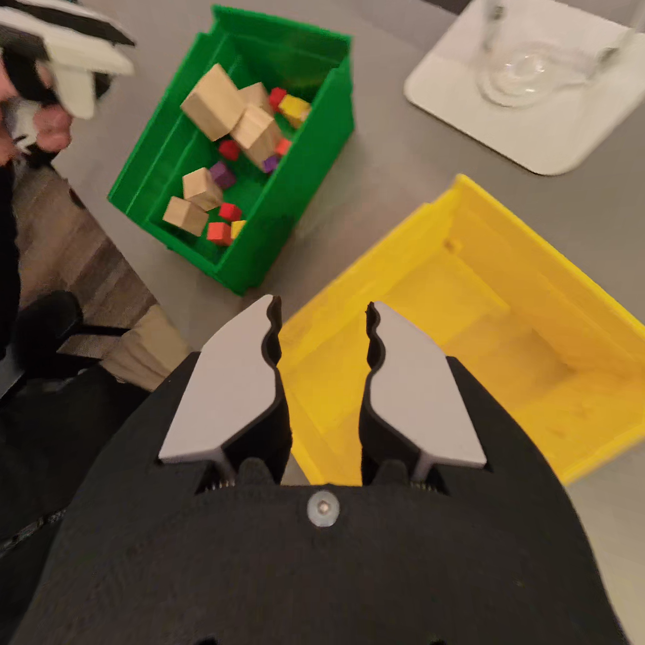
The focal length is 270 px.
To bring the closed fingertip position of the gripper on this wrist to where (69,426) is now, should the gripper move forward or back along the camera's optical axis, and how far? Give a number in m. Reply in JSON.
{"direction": "forward", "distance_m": 0.164}

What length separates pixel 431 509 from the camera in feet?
0.16

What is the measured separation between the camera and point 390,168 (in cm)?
35.1

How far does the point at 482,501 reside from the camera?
5.4cm

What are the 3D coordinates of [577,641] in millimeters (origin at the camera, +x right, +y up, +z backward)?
(34, -43, -36)

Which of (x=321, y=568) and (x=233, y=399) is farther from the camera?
(x=233, y=399)

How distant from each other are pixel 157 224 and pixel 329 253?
0.27 m

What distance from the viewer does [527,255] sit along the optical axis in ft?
0.71

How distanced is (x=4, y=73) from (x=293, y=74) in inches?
11.35

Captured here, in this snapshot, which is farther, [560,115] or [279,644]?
[560,115]

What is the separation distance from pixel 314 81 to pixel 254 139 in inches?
4.15

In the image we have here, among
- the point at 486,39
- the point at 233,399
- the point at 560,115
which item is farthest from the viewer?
the point at 486,39

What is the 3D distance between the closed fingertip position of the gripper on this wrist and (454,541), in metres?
0.11

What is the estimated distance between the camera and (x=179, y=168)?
1.300 ft

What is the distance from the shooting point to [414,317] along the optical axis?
0.32 meters

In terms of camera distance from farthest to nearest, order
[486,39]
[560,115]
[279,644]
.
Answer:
[486,39] → [560,115] → [279,644]

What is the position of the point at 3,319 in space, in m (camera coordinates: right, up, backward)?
(-0.424, 0.004, -0.359)

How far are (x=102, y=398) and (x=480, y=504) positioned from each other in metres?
0.44

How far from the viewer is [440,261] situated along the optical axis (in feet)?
1.04

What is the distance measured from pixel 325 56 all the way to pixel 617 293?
0.40 m

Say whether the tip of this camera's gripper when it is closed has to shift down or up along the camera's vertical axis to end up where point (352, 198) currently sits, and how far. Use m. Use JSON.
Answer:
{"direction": "up", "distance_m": 0.157}

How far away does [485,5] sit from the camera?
334 millimetres

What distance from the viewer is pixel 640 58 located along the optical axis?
0.28 meters

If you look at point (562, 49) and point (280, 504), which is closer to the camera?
point (280, 504)

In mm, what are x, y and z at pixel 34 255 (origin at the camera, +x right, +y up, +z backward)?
(-1806, 420, -1697)

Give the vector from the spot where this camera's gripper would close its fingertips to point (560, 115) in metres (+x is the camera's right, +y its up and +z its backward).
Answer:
(0.260, 0.216, -0.153)

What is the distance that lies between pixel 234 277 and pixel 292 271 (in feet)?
0.28
